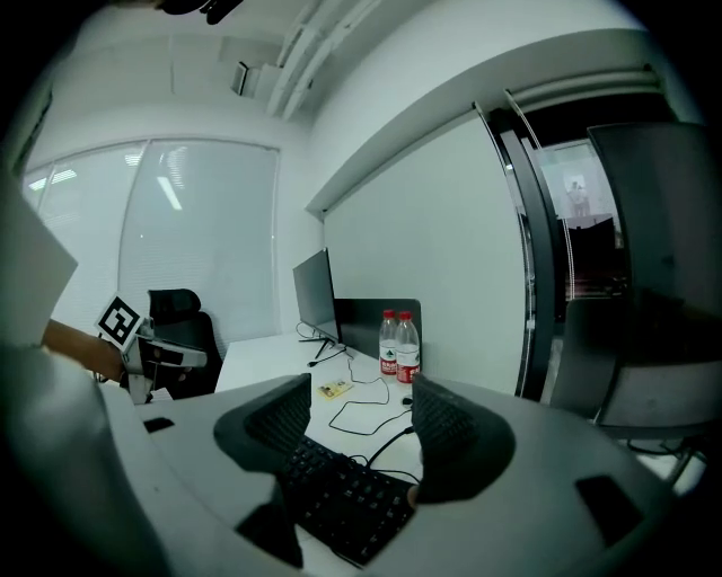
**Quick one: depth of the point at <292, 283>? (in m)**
1.232 meters

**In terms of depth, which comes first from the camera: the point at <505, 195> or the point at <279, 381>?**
the point at <279, 381>

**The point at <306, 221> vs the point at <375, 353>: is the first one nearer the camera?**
no

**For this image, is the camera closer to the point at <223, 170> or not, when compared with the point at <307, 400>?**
no

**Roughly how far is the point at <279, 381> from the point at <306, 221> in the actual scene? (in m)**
1.409 meters

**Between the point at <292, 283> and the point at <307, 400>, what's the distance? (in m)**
1.236 meters

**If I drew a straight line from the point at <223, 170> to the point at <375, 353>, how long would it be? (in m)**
1.603 meters

